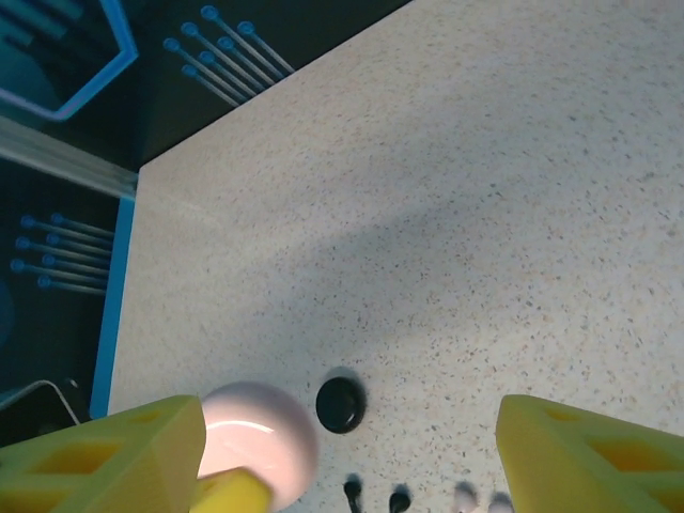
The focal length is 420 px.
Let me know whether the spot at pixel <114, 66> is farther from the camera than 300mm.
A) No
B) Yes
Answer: B) Yes
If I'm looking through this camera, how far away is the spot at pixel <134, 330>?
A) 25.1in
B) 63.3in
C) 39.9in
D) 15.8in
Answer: A) 25.1in
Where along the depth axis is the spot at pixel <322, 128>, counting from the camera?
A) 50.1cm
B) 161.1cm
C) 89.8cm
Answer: A) 50.1cm
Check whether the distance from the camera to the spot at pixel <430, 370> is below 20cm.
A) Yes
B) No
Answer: B) No
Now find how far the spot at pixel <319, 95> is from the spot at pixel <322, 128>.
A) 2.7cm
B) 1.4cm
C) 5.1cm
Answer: C) 5.1cm
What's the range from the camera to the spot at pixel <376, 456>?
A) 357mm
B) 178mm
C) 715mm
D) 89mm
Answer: A) 357mm
